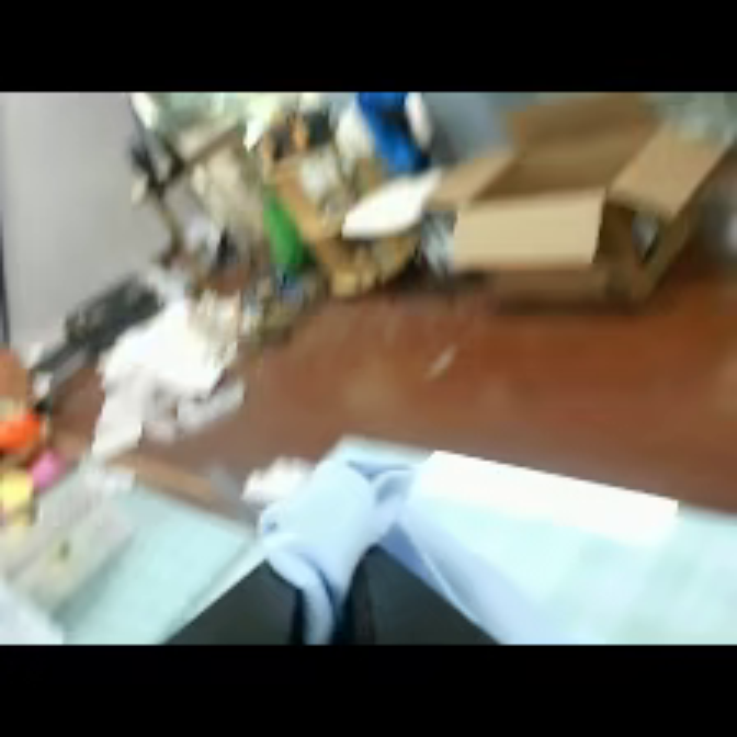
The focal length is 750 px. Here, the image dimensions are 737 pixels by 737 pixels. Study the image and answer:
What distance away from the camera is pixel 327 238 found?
1381 millimetres

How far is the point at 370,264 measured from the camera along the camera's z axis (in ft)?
4.547

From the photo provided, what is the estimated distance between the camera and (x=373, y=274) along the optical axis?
138.9 centimetres

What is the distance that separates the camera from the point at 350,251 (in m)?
1.393
